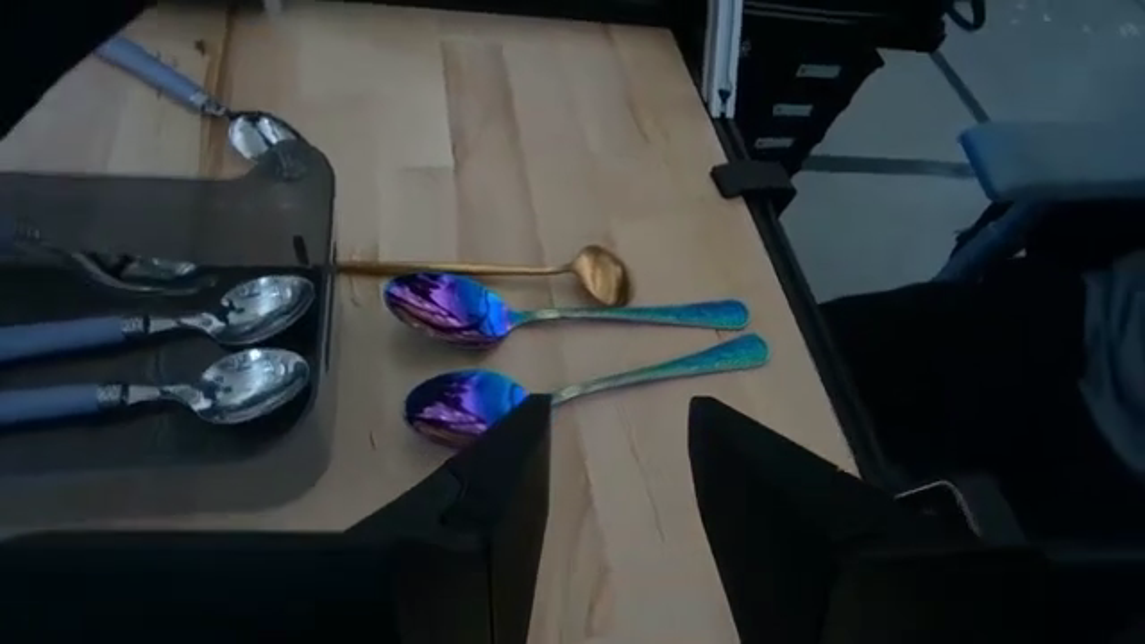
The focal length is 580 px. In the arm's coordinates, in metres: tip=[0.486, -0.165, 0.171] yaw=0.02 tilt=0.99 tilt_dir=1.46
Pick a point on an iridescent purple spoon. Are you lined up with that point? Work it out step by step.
Iridescent purple spoon: pixel (442, 303)
Going straight down, the gripper lands at: (523, 602)
Error right in the image ≈ -0.051 m
Error up in the image ≈ 0.124 m
Image right, in the arm's axes = (cos(yaw), sin(yaw)) = (cos(0.02), sin(0.02)) = (1.000, 0.020)
Image up, in the arm's axes = (-sin(yaw), cos(yaw)) = (-0.020, 1.000)
Move = error right × image right + error up × image up = -0.051 × (1.000, 0.020) + 0.124 × (-0.020, 1.000) = (-0.053, 0.123) m
Target = tip + move = (0.486, -0.165) + (-0.053, 0.123) = (0.433, -0.042) m
Length of the move = √((-0.053)² + 0.123²) = 0.134 m
Lined up (within 0.02 m)? 0.134 ≥ 0.02, so no
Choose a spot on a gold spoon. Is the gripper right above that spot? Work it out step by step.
Gold spoon: pixel (598, 267)
Going straight down, the gripper lands at: (523, 602)
Error right in the image ≈ 0.029 m
Error up in the image ≈ 0.172 m
Image right, in the arm's axes = (cos(yaw), sin(yaw)) = (cos(0.02), sin(0.02)) = (1.000, 0.020)
Image up, in the arm's axes = (-sin(yaw), cos(yaw)) = (-0.020, 1.000)
Move = error right × image right + error up × image up = 0.029 × (1.000, 0.020) + 0.172 × (-0.020, 1.000) = (0.026, 0.173) m
Target = tip + move = (0.486, -0.165) + (0.026, 0.173) = (0.512, 0.008) m
Length of the move = √(0.026² + 0.173²) = 0.175 m
Lined up (within 0.02 m)? 0.175 ≥ 0.02, so no
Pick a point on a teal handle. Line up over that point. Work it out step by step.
Teal handle: pixel (741, 355)
Going straight down, the gripper lands at: (523, 602)
Error right in the image ≈ 0.115 m
Error up in the image ≈ 0.133 m
Image right, in the arm's axes = (cos(yaw), sin(yaw)) = (cos(0.02), sin(0.02)) = (1.000, 0.020)
Image up, in the arm's axes = (-sin(yaw), cos(yaw)) = (-0.020, 1.000)
Move = error right × image right + error up × image up = 0.115 × (1.000, 0.020) + 0.133 × (-0.020, 1.000) = (0.112, 0.135) m
Target = tip + move = (0.486, -0.165) + (0.112, 0.135) = (0.598, -0.030) m
Length of the move = √(0.112² + 0.135²) = 0.175 m
Lined up before the move (within 0.02 m)? 0.175 ≥ 0.02, so no
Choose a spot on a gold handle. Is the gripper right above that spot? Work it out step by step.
Gold handle: pixel (351, 267)
Going straight down, the gripper lands at: (523, 602)
Error right in the image ≈ -0.102 m
Error up in the image ≈ 0.155 m
Image right, in the arm's axes = (cos(yaw), sin(yaw)) = (cos(0.02), sin(0.02)) = (1.000, 0.020)
Image up, in the arm's axes = (-sin(yaw), cos(yaw)) = (-0.020, 1.000)
Move = error right × image right + error up × image up = -0.102 × (1.000, 0.020) + 0.155 × (-0.020, 1.000) = (-0.105, 0.153) m
Target = tip + move = (0.486, -0.165) + (-0.105, 0.153) = (0.381, -0.012) m
Length of the move = √((-0.105)² + 0.153²) = 0.186 m
Lined up (within 0.02 m)? 0.186 ≥ 0.02, so no
